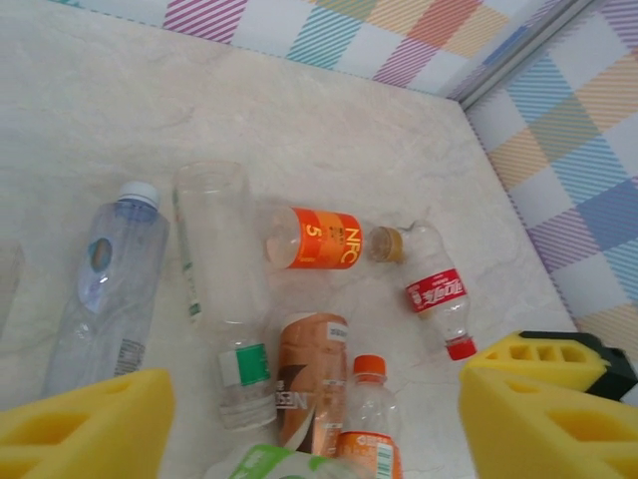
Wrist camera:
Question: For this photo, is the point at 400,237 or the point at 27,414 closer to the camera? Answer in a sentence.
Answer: Between the point at 400,237 and the point at 27,414, the one more in the foreground is the point at 27,414.

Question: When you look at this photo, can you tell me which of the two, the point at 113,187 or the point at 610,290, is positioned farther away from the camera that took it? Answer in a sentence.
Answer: Comparing the point at 113,187 with the point at 610,290, the object at greater depth is the point at 610,290.

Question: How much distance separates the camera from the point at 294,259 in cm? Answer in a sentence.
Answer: The z-distance from the camera to the point at 294,259 is 35.2 centimeters.

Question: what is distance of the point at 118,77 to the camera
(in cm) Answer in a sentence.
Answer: Looking through the camera, the point at 118,77 is about 39.4 centimeters away.

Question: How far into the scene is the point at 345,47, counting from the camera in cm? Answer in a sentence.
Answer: The point at 345,47 sits 59.0 centimeters from the camera.

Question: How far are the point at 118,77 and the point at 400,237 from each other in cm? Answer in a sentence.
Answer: The distance of the point at 118,77 from the point at 400,237 is about 34.2 centimeters.

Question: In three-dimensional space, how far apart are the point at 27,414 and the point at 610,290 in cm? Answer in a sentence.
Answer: In the real scene, the point at 27,414 and the point at 610,290 are separated by 78.5 centimeters, point to point.

